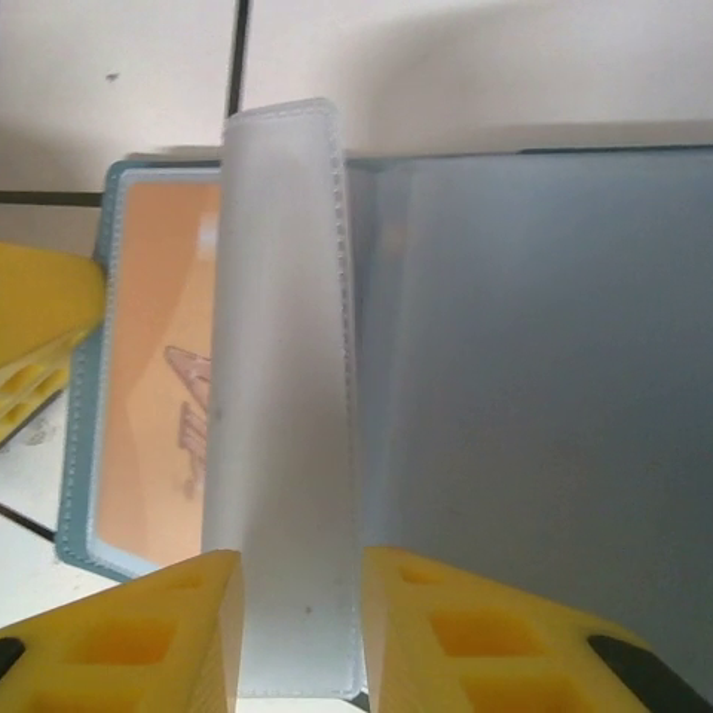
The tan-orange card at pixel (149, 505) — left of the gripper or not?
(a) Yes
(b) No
a
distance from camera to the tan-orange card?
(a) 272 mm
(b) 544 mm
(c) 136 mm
c
